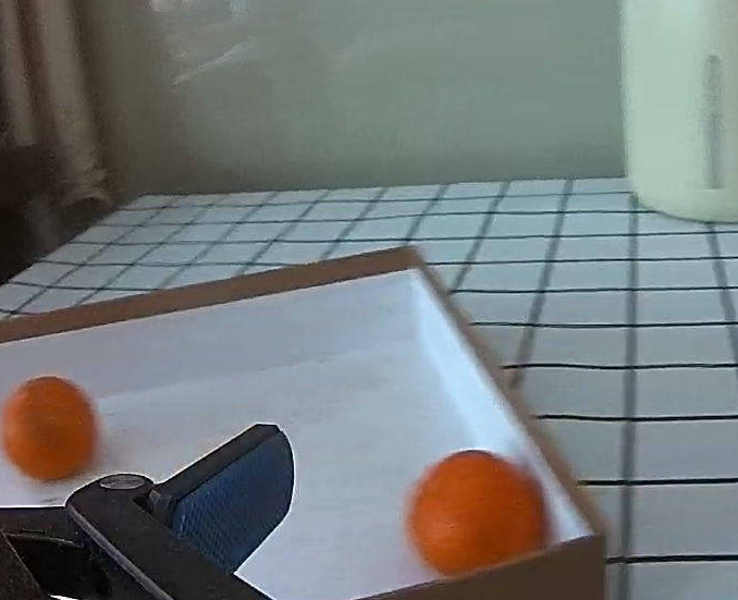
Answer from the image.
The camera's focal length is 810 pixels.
**Question:** Could you figure out which of the surface at 437,493 and the surface at 213,441 is farther away? Tell me briefly.
**Answer:** The surface at 213,441, by depth.

**Question:** In this picture, how far from the camera is the surface at 675,458, in meters? Tell me briefly.
**Answer:** 0.268 m or so.

**Question:** From where this photo was taken, how far away is the surface at 219,427, in meters? Tell me briefly.
**Answer:** Around 0.331 m.

